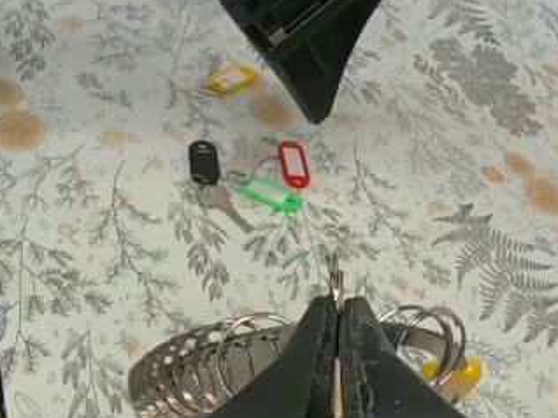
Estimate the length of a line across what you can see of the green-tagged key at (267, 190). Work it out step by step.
Real span ≈ 4.5 cm
Opposite edges: (246, 181), (299, 205)
Span in pixels = √((299 - 246)² + (205 - 181)²) = 58 px
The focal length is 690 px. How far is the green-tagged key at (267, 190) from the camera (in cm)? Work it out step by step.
Distance = focal length × real span / span in pixels = 690 × 4.5 / 58 = 53.5 cm
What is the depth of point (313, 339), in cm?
11.3
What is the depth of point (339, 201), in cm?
55.3
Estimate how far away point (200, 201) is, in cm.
50.9
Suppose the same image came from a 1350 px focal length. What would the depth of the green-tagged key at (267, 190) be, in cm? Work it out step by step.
Distance = focal length × real span / span in pixels = 1350 × 4.5 / 58 = 104.7 cm
